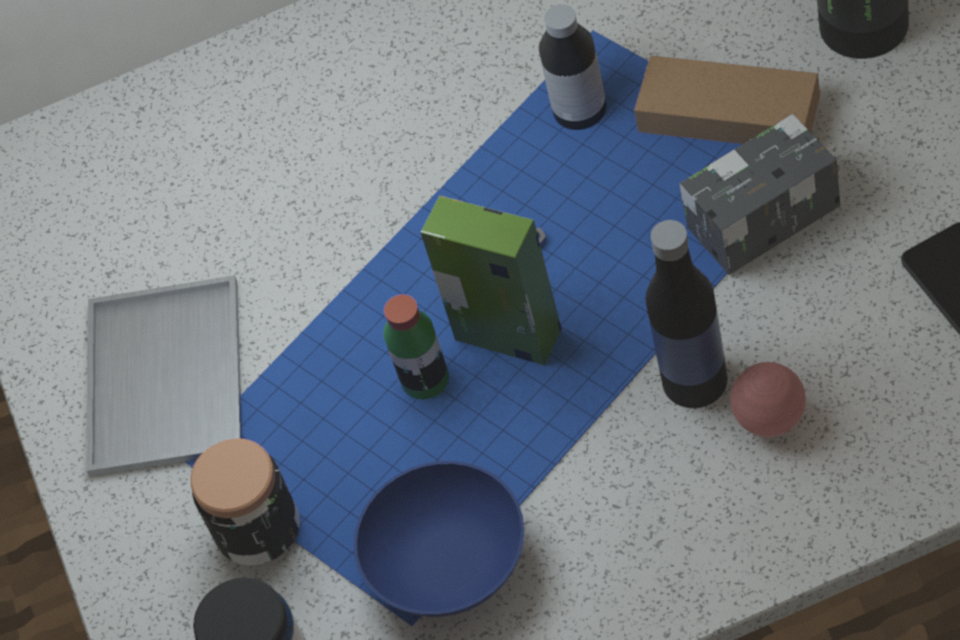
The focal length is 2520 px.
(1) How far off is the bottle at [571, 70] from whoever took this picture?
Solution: 7.8 feet
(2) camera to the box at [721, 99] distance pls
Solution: 7.9 feet
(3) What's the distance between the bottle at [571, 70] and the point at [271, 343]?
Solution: 1.3 feet
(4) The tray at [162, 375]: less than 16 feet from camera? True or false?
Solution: true
